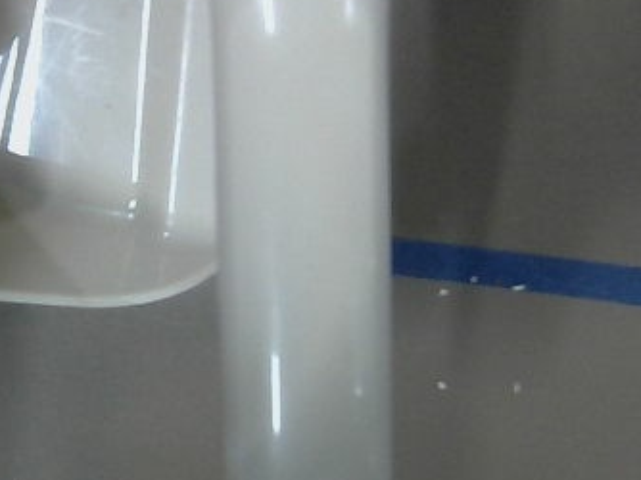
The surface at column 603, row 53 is 0.0 cm above the tabletop.
